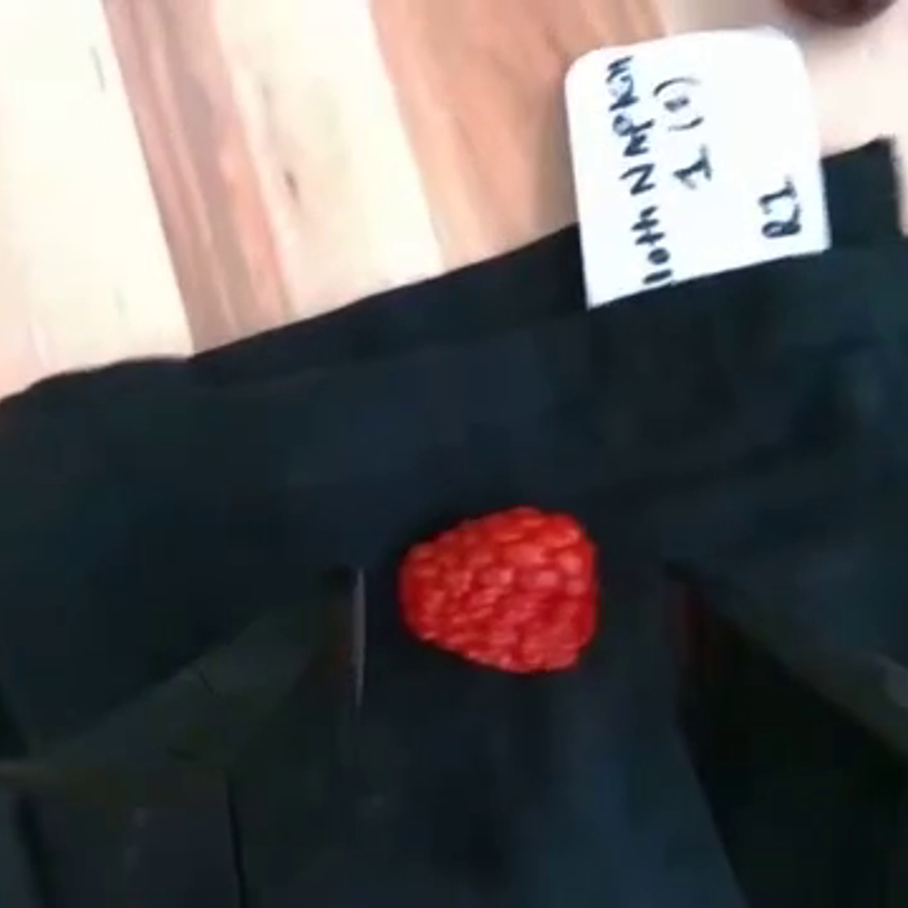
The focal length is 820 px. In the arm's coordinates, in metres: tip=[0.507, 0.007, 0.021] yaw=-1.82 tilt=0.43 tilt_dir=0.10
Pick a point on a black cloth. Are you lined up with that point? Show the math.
Black cloth: at (203, 480)
Going straight down, the gripper lands at: (525, 595)
Error right in the image ≈ -0.042 m
Error up in the image ≈ 0.015 m
Image right, in the arm's axes = (cos(yaw), sin(yaw)) = (cos(-1.82), sin(-1.82)) = (-0.247, -0.969)
Image up, in the arm's axes = (-sin(yaw), cos(yaw)) = (0.969, -0.247)
Move = error right × image right + error up × image up = -0.042 × (-0.247, -0.969) + 0.015 × (0.969, -0.247) = (0.025, 0.037) m
Target = tip + move = (0.507, 0.007) + (0.025, 0.037) = (0.532, 0.044) m
Distance to move = √(0.025² + 0.037²) = 0.045 m
Lined up (within 0.02 m)? 0.045 ≥ 0.02, so no
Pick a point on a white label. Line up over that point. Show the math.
White label: at (702, 155)
Going straight down, the gripper lands at: (525, 595)
Error right in the image ≈ 0.026 m
Error up in the image ≈ 0.064 m
Image right, in the arm's axes = (cos(yaw), sin(yaw)) = (cos(-1.82), sin(-1.82)) = (-0.247, -0.969)
Image up, in the arm's axes = (-sin(yaw), cos(yaw)) = (0.969, -0.247)
Move = error right × image right + error up × image up = 0.026 × (-0.247, -0.969) + 0.064 × (0.969, -0.247) = (0.056, -0.041) m
Target = tip + move = (0.507, 0.007) + (0.056, -0.041) = (0.563, -0.034) m
Distance to move = √(0.056² + (-0.041)²) = 0.069 m
Lined up already (within 0.02 m)? 0.069 ≥ 0.02, so no
